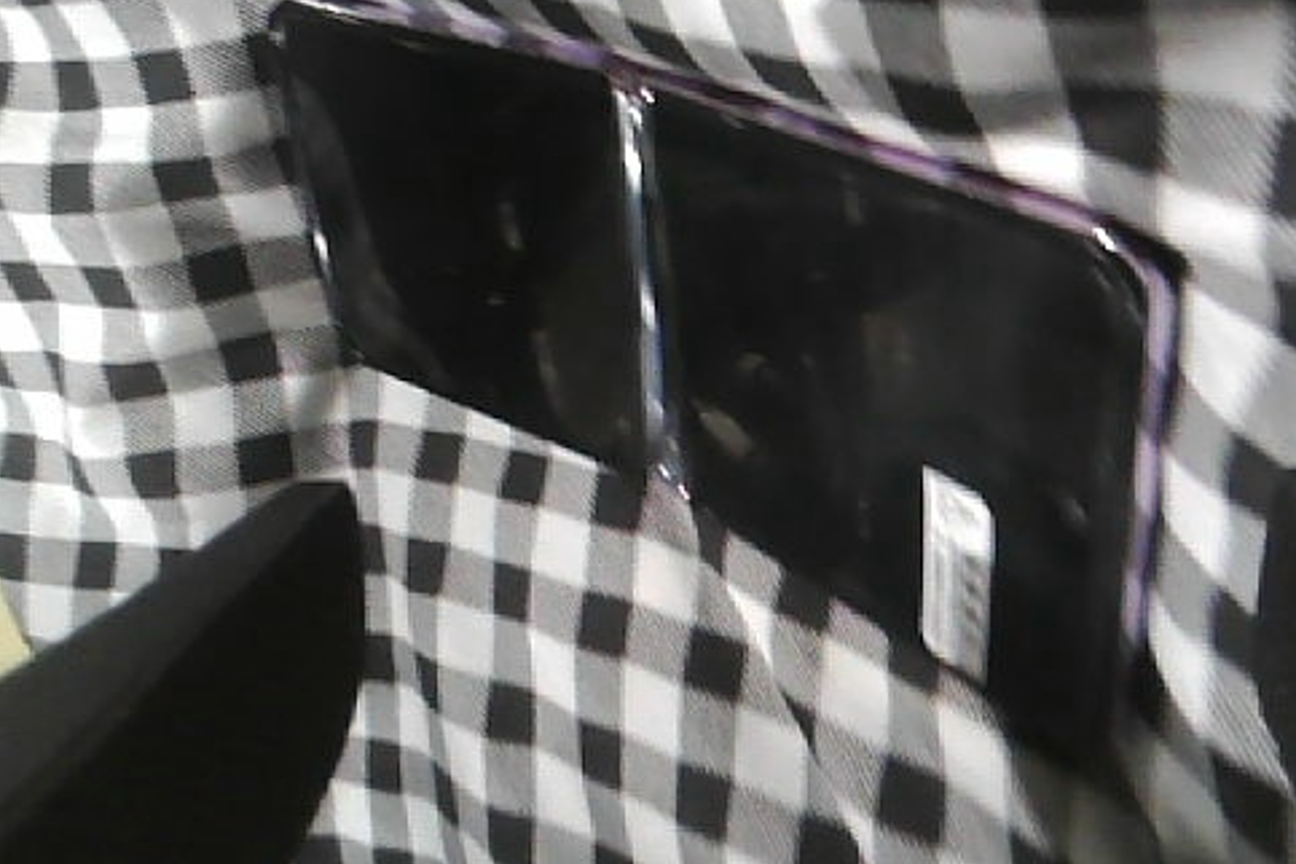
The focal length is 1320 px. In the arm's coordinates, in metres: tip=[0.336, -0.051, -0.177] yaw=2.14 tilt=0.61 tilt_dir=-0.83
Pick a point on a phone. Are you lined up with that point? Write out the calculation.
Phone: at (739, 350)
Spot straight below the gripper: (1033, 366)
Error right in the picture ~ -0.046 m
Error up in the picture ~ -0.017 m
Picture right, in the arm's axes = (cos(yaw), sin(yaw)) = (cos(2.14), sin(2.14)) = (-0.539, 0.842)
Picture up, in the arm's axes = (-sin(yaw), cos(yaw)) = (-0.842, -0.539)
Move = error right * picture right + error up * picture up = -0.046 * (-0.539, 0.842) + (-0.017) * (-0.842, -0.539) = (0.039, -0.030) m
Target = tip + move = (0.336, -0.051) + (0.039, -0.030) = (0.375, -0.081) m
Distance to move = sqrt(0.039**2 + (-0.030)**2) = 0.049 m
Lined up (within 0.02 m)? 0.049 >= 0.02, so no
